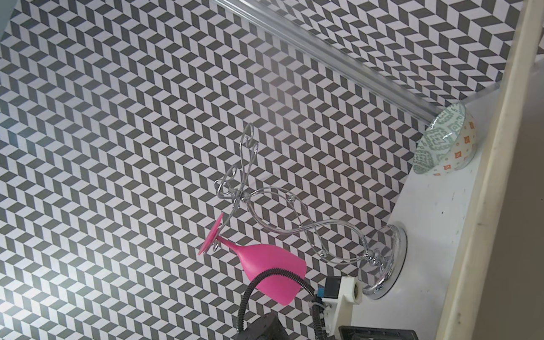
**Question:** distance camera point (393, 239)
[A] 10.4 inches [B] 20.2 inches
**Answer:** [B] 20.2 inches

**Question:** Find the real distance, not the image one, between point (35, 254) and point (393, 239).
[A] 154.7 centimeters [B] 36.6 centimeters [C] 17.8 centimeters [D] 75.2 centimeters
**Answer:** [D] 75.2 centimeters

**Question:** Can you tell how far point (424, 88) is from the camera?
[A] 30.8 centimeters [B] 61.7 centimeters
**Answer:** [B] 61.7 centimeters

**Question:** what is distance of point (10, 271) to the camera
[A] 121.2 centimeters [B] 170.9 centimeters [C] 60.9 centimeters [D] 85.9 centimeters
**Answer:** [C] 60.9 centimeters

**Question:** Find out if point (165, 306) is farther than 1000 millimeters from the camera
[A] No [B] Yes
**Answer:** [A] No

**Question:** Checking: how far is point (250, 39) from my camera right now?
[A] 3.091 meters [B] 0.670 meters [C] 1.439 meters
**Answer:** [B] 0.670 meters

